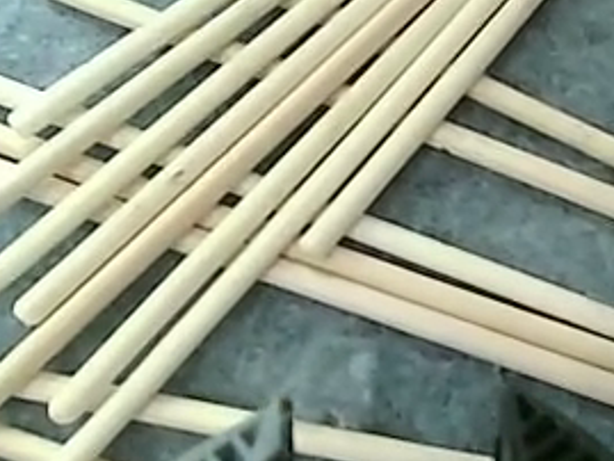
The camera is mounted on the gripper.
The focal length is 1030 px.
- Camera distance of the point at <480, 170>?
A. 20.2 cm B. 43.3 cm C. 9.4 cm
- A. 20.2 cm
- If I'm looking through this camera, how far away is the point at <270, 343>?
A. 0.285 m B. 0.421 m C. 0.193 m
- C. 0.193 m
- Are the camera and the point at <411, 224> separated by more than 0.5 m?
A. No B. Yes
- A. No
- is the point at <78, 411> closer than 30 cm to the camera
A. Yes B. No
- A. Yes
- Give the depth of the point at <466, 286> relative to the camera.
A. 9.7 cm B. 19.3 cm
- B. 19.3 cm
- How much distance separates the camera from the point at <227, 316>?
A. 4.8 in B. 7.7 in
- B. 7.7 in
